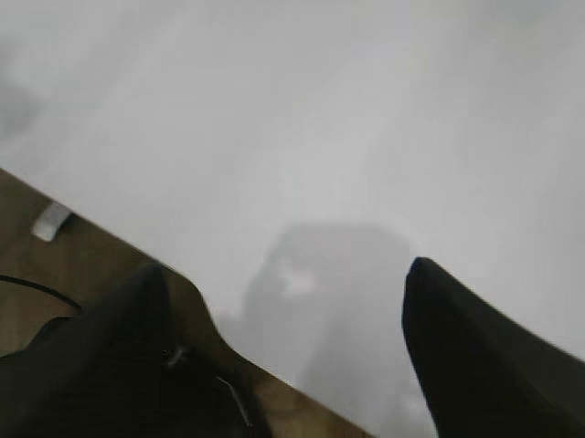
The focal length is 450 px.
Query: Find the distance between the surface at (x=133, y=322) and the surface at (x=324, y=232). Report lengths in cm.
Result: 25.4 cm
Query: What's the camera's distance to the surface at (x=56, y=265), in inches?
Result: 46.8 in
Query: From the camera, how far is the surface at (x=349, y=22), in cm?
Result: 41.6 cm
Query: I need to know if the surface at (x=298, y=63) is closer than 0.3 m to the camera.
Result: No
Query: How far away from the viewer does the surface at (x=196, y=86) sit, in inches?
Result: 15.8 in
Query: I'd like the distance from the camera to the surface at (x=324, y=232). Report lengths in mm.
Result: 343 mm
